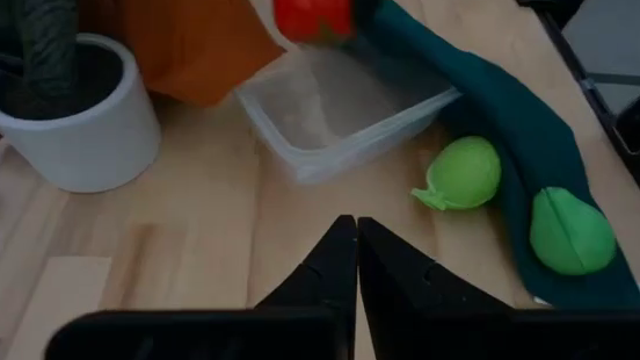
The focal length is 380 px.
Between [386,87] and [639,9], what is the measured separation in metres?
2.758

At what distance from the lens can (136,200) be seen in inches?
11.17

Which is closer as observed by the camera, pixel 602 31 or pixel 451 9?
pixel 451 9

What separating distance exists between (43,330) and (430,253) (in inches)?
10.21

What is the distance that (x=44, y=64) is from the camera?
0.214 meters

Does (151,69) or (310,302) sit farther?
(151,69)

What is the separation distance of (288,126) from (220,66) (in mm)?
90

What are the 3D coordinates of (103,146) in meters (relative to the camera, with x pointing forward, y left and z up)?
(0.254, 0.147, 0.023)

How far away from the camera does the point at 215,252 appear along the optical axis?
10.51 inches

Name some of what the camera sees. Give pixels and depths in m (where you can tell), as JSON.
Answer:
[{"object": "clear tupperware", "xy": [343, 110]}, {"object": "white pot", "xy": [71, 122], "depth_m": 0.229}]

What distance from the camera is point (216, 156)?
31.2cm

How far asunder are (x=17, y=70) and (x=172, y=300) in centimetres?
16.4

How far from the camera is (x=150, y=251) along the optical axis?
0.863ft

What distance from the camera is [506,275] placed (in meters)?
0.275

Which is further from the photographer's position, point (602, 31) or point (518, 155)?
point (602, 31)

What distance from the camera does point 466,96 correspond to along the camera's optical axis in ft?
0.900

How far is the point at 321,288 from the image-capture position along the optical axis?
0.212ft

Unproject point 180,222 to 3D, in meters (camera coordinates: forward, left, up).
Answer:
(0.277, 0.103, -0.031)
